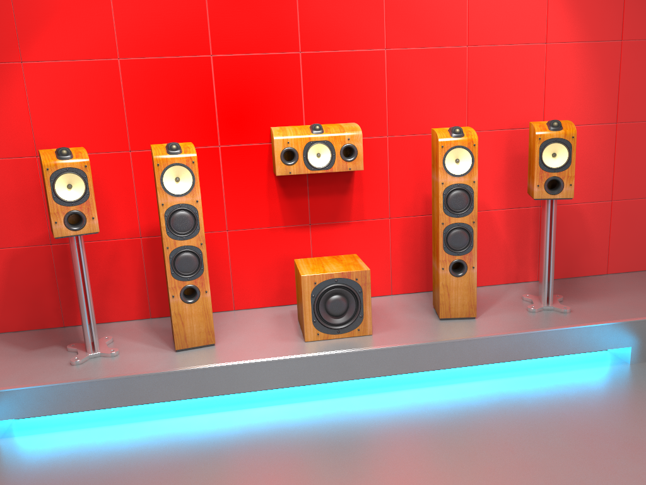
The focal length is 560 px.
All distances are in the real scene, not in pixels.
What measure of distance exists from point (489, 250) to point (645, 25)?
167 centimetres

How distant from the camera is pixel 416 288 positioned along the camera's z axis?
3597 millimetres

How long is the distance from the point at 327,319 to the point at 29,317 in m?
1.78

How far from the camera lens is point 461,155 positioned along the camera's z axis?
2.92m

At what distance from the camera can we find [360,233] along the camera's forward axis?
346 cm

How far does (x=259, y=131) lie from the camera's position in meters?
3.24

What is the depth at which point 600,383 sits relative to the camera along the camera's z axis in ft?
9.28

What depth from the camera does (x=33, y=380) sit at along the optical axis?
103 inches

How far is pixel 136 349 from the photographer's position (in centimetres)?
292

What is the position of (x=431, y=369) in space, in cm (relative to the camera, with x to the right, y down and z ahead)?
(55, 64, 285)

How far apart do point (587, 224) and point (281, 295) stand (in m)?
2.06

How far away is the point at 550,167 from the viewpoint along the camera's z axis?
2.98 m

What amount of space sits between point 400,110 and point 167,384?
2.01 meters

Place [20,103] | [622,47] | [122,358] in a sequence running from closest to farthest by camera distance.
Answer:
[122,358], [20,103], [622,47]

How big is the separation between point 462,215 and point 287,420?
1380 mm

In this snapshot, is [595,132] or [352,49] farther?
[595,132]

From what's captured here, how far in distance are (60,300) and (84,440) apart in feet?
3.35

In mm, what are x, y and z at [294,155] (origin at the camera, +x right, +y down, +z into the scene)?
(-159, -483, 3095)

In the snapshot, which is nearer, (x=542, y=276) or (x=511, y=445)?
(x=511, y=445)

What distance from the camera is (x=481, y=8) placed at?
10.8ft

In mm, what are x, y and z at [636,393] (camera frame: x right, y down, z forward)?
(1523, 733, 2714)

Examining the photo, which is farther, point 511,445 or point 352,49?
point 352,49

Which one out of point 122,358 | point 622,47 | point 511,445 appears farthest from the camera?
point 622,47
